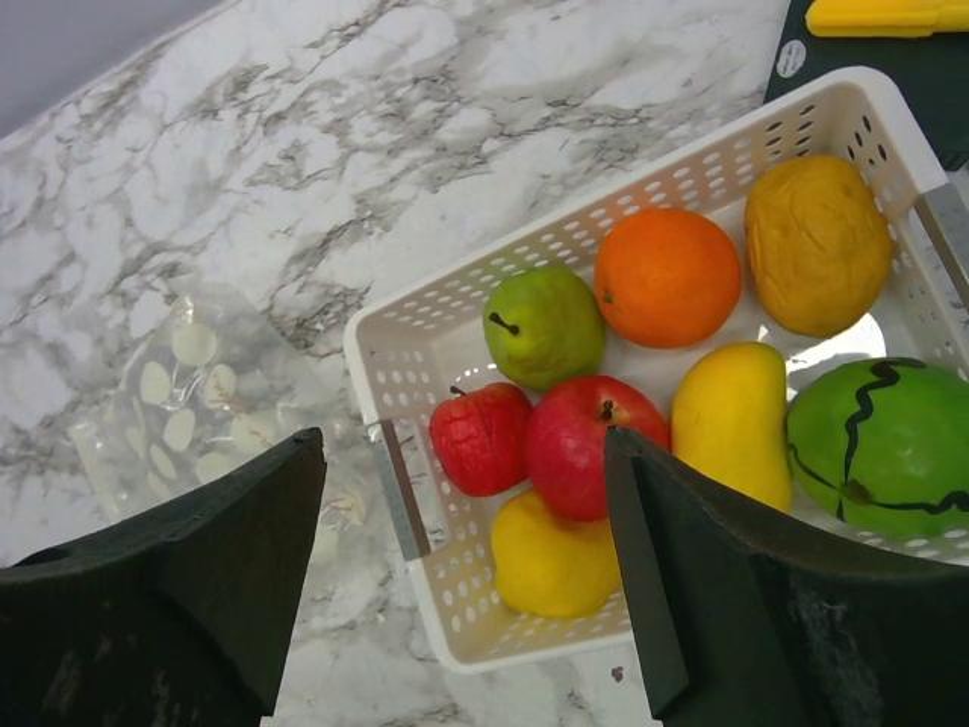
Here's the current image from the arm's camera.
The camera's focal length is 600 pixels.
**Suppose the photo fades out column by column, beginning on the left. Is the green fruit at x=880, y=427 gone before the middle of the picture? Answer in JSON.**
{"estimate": "no"}

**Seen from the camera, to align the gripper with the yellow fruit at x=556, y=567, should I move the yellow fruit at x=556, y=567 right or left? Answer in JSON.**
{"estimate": "left"}

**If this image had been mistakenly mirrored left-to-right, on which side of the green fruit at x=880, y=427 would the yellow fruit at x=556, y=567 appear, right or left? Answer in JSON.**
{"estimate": "right"}

